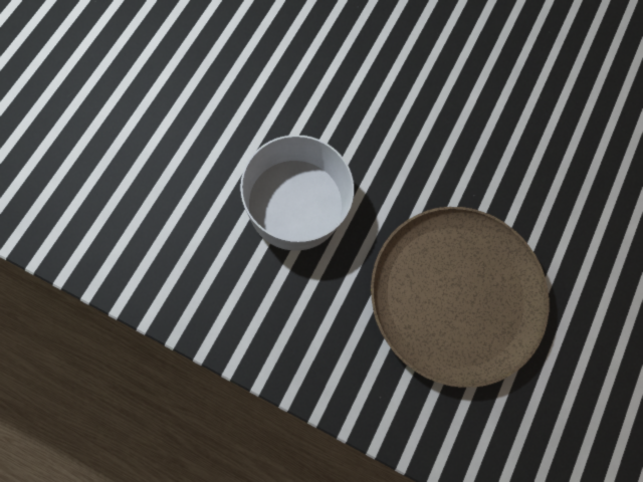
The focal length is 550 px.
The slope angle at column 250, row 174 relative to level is 85°.
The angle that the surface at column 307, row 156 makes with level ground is 84°.
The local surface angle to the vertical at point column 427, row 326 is 90°.
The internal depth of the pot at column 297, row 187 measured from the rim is 5 centimetres.
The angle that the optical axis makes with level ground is 74°.
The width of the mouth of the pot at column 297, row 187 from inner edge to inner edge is 11 centimetres.
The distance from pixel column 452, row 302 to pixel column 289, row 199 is 20 centimetres.
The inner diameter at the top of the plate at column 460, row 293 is 18 centimetres.
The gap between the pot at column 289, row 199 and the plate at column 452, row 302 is 5 centimetres.
